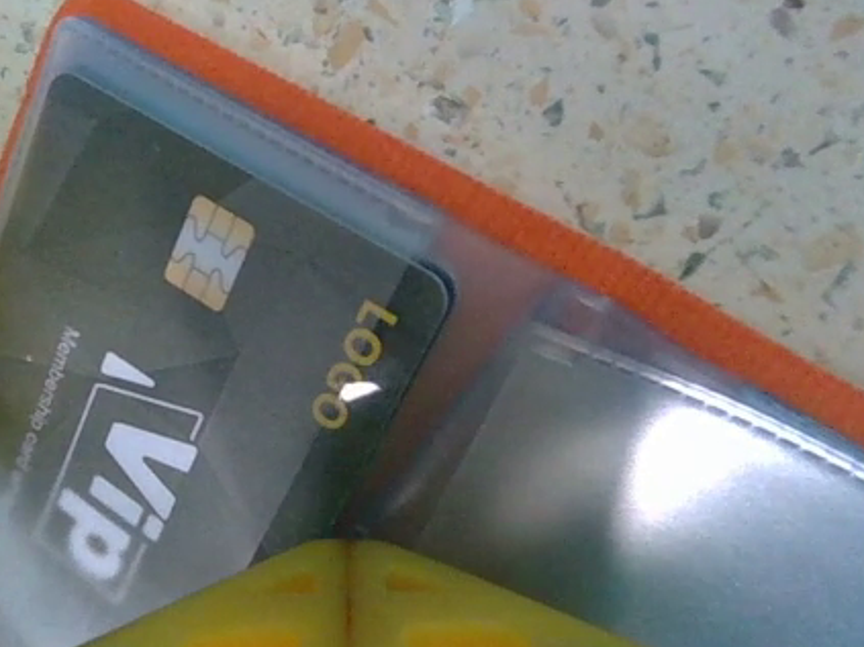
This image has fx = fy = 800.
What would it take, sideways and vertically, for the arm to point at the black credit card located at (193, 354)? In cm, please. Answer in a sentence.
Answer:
For a straight-on approach to the black credit card located at (193, 354), shift the end effector 1.9 centimeters to the left and 2.3 centimeters up.
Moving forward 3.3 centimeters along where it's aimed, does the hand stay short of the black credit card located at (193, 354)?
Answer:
Nope
